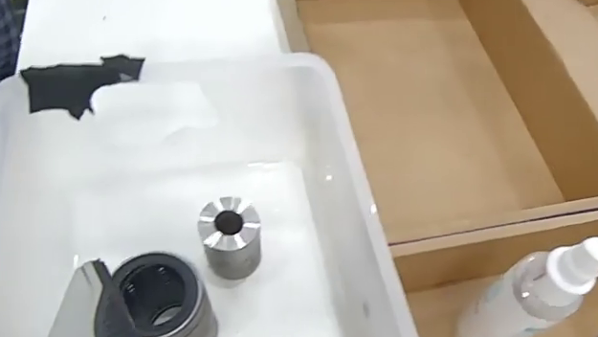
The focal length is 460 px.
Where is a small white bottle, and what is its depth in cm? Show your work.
Position in the image: (543, 286)
Opposite edges: (521, 260), (555, 324)
Size in pixels = sqrt((555 - 521)^2 + (324 - 260)^2) = 72 px
Physical size ≈ 3.9 cm
Depth = focal length * physical size / size in pixels = 460 * 3.9 / 72 = 24.9 cm
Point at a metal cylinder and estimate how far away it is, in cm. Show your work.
Position in the image: (229, 223)
Opposite edges: (229, 196), (229, 279)
Size in pixels = 279 - 196 = 83 px
Physical size ≈ 5.5 cm
Depth = focal length * physical size / size in pixels = 460 * 5.5 / 83 = 30.5 cm
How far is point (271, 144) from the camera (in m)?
0.348
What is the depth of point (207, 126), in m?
0.316
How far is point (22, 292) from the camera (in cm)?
27.3
